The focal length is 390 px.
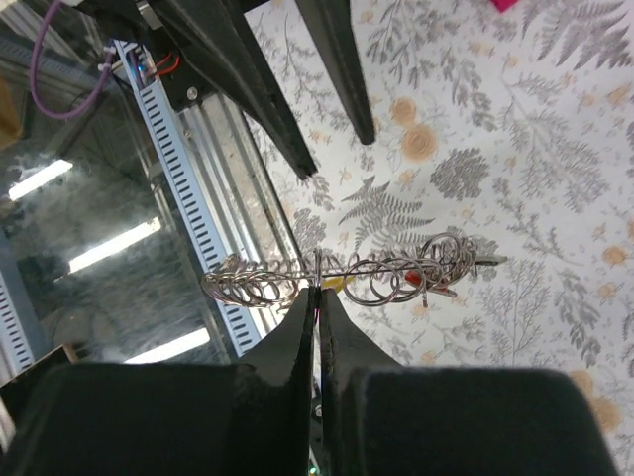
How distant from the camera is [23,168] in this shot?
1.912ft

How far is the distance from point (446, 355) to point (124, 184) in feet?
1.58

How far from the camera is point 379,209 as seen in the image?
460 mm

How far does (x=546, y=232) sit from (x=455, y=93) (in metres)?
0.18

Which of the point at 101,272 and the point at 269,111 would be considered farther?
the point at 101,272

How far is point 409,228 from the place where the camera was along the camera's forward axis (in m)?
0.45

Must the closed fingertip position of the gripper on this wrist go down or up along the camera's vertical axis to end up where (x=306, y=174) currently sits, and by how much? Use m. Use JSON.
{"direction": "up", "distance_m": 0.042}

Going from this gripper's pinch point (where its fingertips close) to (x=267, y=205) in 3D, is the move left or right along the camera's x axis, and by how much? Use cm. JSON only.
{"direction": "left", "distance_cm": 6.6}

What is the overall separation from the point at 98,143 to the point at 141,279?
0.20 metres

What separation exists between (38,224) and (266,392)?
0.69m

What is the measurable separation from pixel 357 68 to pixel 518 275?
0.38m

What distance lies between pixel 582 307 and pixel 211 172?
46.7cm

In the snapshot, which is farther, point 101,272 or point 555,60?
point 101,272

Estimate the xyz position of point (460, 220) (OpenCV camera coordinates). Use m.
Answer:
(0.159, -0.025, 0.440)

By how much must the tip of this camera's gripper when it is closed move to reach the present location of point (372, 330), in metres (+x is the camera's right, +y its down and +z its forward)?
(0.064, 0.089, 0.322)

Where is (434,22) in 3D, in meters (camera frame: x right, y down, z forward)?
(0.128, -0.248, 0.432)

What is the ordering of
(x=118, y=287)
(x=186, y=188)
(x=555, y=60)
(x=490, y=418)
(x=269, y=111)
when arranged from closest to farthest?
(x=490, y=418) < (x=269, y=111) < (x=555, y=60) < (x=186, y=188) < (x=118, y=287)

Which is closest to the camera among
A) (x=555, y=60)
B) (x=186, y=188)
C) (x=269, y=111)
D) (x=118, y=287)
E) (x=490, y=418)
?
(x=490, y=418)

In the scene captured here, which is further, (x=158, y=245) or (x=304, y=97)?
(x=158, y=245)

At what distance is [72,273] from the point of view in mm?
573

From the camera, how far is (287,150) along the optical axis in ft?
0.42

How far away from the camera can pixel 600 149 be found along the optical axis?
40.2cm

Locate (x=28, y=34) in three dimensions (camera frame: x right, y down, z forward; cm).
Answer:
(-43.0, -30.6, 56.5)

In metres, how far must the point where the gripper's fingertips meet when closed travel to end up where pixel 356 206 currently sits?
0.33

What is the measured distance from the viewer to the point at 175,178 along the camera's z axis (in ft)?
1.71

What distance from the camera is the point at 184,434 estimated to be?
0.03 meters

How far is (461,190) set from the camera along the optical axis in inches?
17.22
